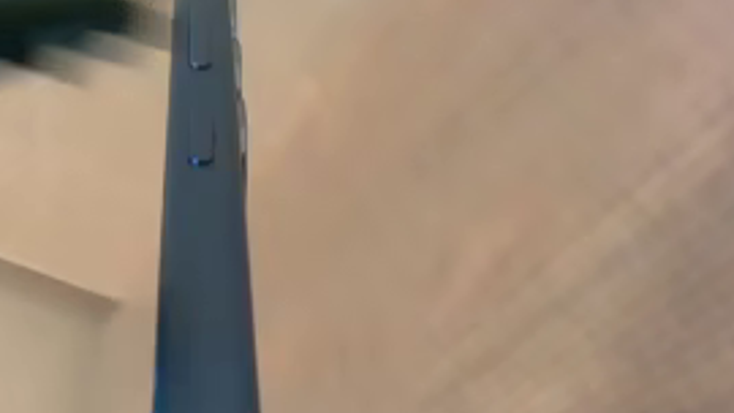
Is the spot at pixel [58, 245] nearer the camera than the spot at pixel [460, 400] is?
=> no
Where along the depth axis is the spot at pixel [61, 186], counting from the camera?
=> around 791 mm
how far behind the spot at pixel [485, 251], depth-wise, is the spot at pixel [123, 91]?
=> around 318 mm
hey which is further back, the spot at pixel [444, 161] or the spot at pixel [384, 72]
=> the spot at pixel [384, 72]
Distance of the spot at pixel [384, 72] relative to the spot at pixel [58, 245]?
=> around 484 mm
